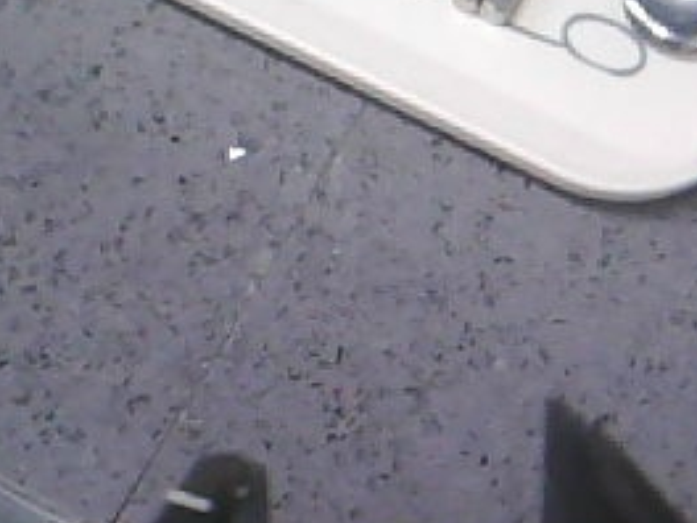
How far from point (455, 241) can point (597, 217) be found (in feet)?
0.108

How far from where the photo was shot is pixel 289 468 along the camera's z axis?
0.270 metres

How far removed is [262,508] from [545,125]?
0.666 feet

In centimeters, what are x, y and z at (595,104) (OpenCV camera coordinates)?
(5.7, -3.6, 29.8)

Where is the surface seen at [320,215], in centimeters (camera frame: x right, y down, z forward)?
(-0.6, -1.0, 29.0)

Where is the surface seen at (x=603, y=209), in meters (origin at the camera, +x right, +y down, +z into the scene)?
(0.057, -0.012, 0.291)

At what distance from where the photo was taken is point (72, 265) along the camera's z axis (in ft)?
0.936

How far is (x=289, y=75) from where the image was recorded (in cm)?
30.2

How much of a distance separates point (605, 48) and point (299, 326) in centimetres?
9.9

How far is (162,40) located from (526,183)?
0.092 metres

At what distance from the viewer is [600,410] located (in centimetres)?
27.5

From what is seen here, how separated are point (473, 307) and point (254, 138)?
6.3cm

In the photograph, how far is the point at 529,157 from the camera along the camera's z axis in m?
0.281

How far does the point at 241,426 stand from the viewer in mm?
273

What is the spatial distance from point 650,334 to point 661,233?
0.024 metres

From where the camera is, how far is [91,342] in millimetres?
280

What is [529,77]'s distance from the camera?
300mm

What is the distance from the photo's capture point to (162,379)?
27.7cm
